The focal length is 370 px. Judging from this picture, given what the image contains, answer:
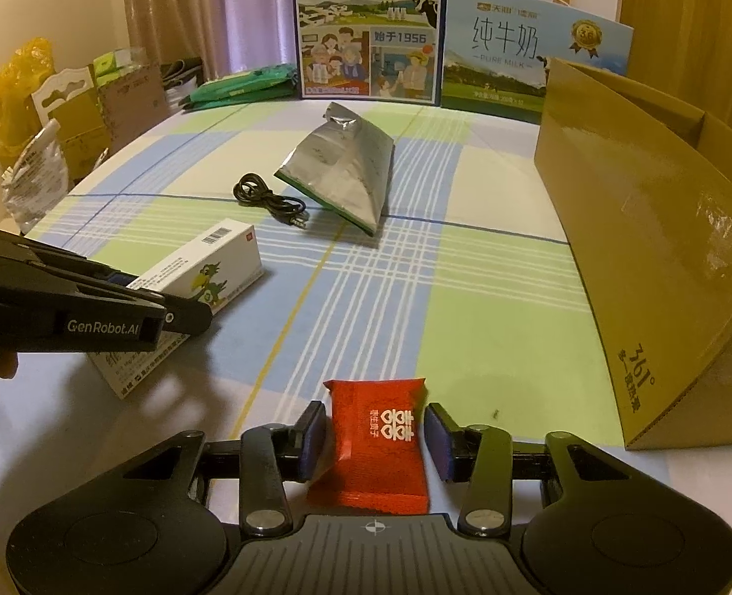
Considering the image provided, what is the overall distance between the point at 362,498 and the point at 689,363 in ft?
0.458

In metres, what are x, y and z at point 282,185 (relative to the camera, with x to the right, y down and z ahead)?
(-0.079, -0.107, 0.339)

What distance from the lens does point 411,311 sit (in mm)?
220

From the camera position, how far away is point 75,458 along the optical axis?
0.145m

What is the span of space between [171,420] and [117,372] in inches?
1.50

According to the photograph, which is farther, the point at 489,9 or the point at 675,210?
the point at 489,9

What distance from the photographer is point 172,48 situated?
1347mm

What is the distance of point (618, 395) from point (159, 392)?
250 millimetres

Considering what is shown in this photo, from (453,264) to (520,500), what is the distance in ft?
0.535

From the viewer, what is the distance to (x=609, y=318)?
0.189 m

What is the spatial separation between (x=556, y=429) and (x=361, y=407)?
10.2cm

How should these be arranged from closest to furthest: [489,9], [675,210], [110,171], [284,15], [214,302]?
[675,210]
[214,302]
[489,9]
[110,171]
[284,15]

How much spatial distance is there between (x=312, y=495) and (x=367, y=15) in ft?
1.886

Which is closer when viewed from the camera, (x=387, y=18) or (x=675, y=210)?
(x=675, y=210)

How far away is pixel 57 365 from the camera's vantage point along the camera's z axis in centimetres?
18.9

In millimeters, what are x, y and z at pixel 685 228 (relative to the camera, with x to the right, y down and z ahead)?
(135, -32, 115)

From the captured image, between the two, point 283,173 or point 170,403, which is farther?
point 283,173

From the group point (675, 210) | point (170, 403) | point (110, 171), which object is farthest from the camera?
point (110, 171)

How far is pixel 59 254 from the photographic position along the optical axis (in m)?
0.146

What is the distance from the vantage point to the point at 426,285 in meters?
0.237

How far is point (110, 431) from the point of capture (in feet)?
0.523

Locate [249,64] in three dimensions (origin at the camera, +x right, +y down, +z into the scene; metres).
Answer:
(-0.513, -1.028, 1.360)

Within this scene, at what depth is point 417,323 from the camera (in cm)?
21.4
